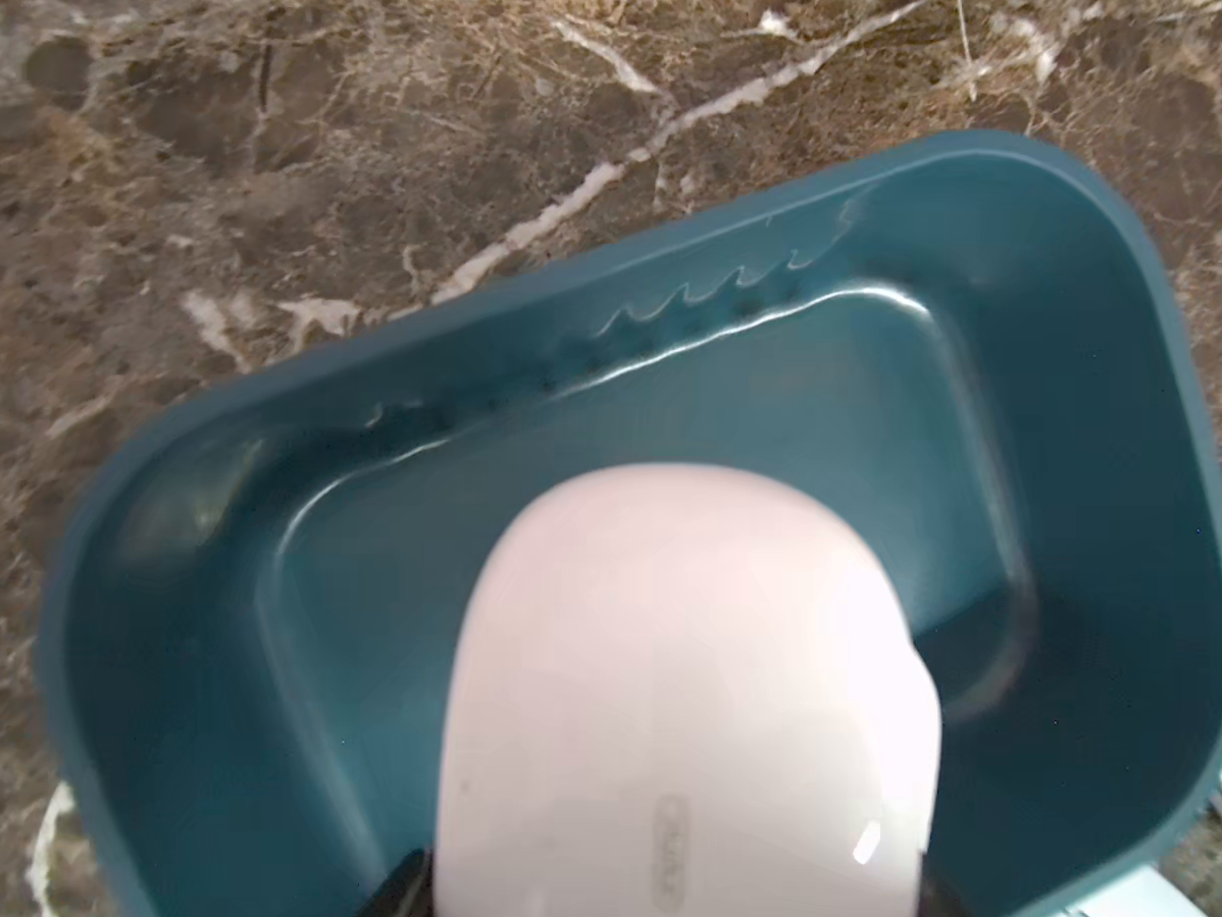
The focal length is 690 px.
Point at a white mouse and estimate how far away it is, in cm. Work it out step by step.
Position in the image: (695, 719)
Edge pixels: (441, 786), (934, 786)
Apparent span = 934 - 441 = 493 px
Real span ~ 5.6 cm
Distance from the camera = focal length * real span / apparent span = 690 * 5.6 / 493 = 7.8 cm
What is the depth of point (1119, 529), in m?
0.186
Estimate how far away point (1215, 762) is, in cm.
16.3
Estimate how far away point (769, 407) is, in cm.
20.8
